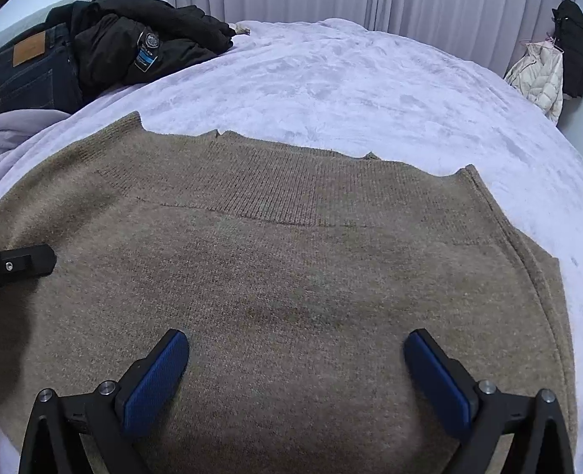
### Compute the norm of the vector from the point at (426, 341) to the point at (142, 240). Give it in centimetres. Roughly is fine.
about 15 cm

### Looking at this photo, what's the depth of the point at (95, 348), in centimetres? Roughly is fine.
about 9 cm

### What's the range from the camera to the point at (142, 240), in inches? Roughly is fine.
about 5 in

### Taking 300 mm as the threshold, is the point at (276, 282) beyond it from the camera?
no

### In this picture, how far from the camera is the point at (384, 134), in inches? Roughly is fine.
about 9 in

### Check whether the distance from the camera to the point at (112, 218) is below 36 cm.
yes

